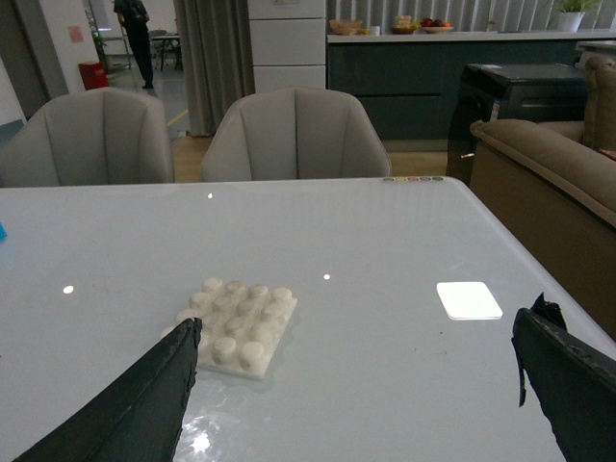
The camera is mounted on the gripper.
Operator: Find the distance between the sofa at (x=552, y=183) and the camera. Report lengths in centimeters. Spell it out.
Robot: One hundred twelve centimetres.
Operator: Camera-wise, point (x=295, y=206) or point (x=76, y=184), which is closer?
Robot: Point (x=295, y=206).
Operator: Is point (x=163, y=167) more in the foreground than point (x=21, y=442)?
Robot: No.
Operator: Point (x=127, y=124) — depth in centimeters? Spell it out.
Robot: One hundred centimetres.
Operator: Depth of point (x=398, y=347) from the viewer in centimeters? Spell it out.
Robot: Forty-four centimetres.
